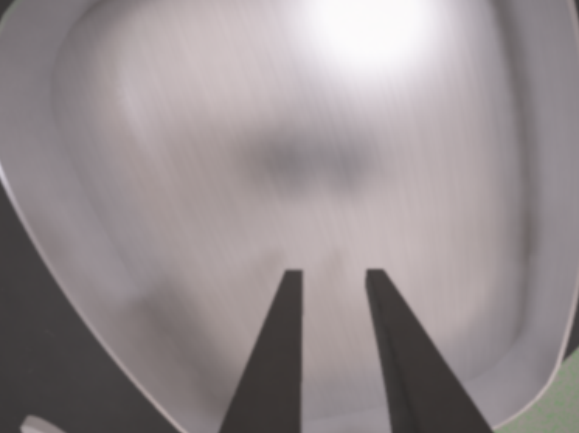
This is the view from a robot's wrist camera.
Can you tell me the distance from the gripper's fingers to the tray @ [306, 135]?
(a) 0.177 metres
(b) 0.061 metres
(c) 0.104 metres
b
what's the side-to-side gap from the fingers to the point at [509, 339]
(a) 0.131 metres right
(b) 0.131 metres left
a
how much further does the gripper need to advance to be level with the point at [509, 339]
(a) 0.022 metres
(b) 0.040 metres
b
Which direction, left or right, aligns the end effector with the point at [143, 250]?
(a) right
(b) left
b
Does the hand have to go higher or lower in its camera image to point at the point at [509, 339]?
(a) down
(b) up
a
Compute the distance along the gripper's forward axis from the finger tips to the point at [143, 250].
(a) 0.021 metres
(b) 0.042 metres
b
